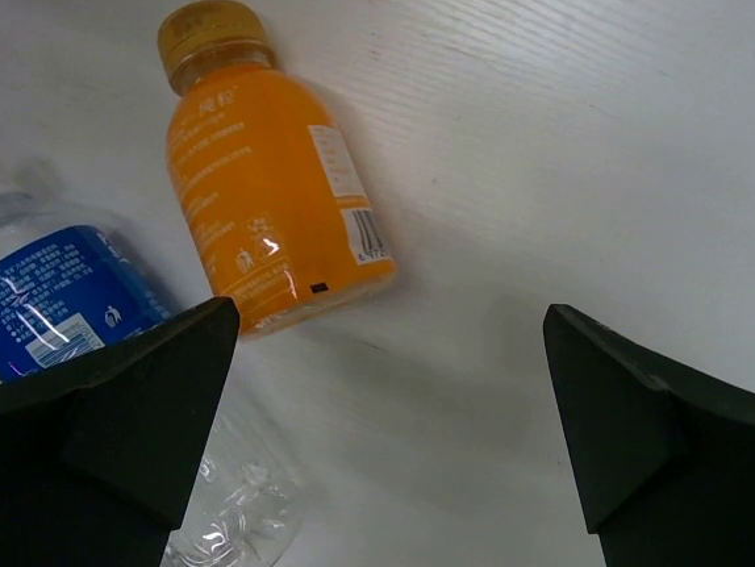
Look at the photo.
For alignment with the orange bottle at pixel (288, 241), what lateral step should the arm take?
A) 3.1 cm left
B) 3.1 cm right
A
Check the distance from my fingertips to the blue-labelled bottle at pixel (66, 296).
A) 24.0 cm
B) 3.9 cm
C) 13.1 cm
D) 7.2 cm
C
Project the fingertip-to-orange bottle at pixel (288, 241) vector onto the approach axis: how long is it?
2.3 cm
